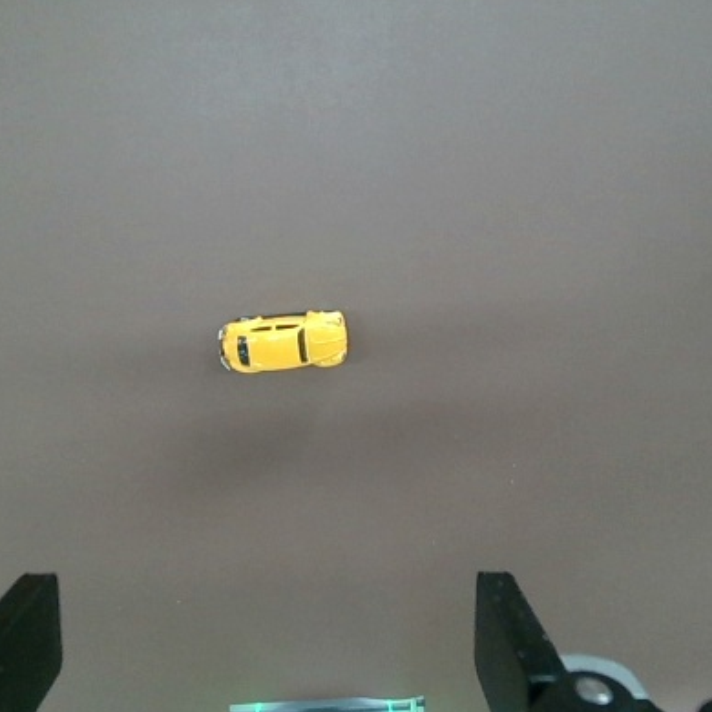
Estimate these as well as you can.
How wide does the hand have to open to take the yellow beetle car at (291, 340)? Approx. 5 cm.
Estimate the actual length of the yellow beetle car at (291, 340). Approx. 11 cm.
